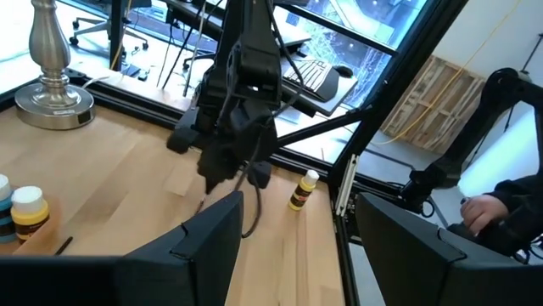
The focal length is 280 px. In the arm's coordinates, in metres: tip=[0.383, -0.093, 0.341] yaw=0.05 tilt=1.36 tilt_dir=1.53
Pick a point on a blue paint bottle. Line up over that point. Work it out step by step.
Blue paint bottle: pixel (6, 219)
Spot straight below the gripper: below the picture
Error right in the picture ≈ -0.249 m
Error up in the picture ≈ 0.160 m
Picture right, in the arm's axes = (cos(yaw), sin(yaw)) = (cos(0.05), sin(0.05)) = (0.999, 0.050)
Picture up, in the arm's axes = (-sin(yaw), cos(yaw)) = (-0.050, 0.999)
Move = error right × picture right + error up × picture up = -0.249 × (0.999, 0.050) + 0.160 × (-0.050, 0.999) = (-0.257, 0.147) m
New position = tip + move = (0.383, -0.093) + (-0.257, 0.147) = (0.126, 0.054) m
Length of the move = √((-0.257)² + 0.147²) = 0.296 m
Lined up before the move (within 0.02 m)? 0.296 ≥ 0.02, so no
